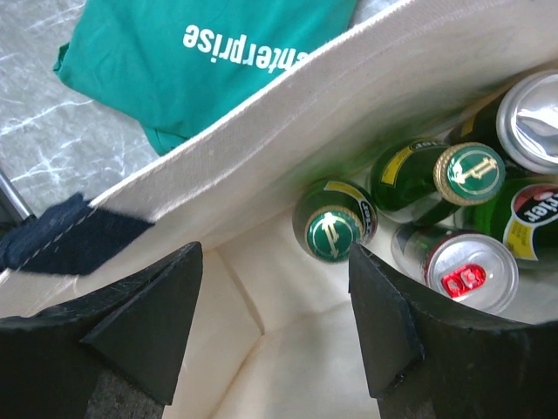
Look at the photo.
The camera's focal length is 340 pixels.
Which image half, right or left, should the arm drop a lid in so it shares a side with the part of the green cloth near (171,63)?
left
If you cut the picture in two and binned the half with the part of the green cloth near (171,63), which half, left or right, did you bin?
left
If a printed copy of the photo were rotated by 180 degrees twice, where would the can near (467,266) be, right or left?
right
